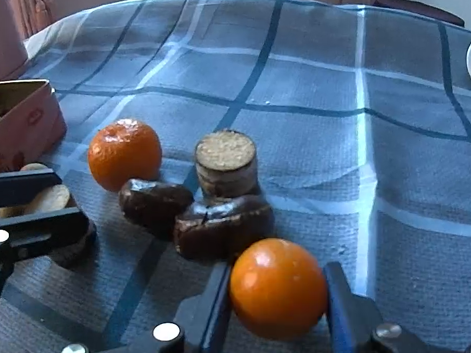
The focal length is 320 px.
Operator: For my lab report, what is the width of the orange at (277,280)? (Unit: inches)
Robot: 1.3 inches.
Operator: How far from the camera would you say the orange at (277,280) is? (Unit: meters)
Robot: 0.097 meters.
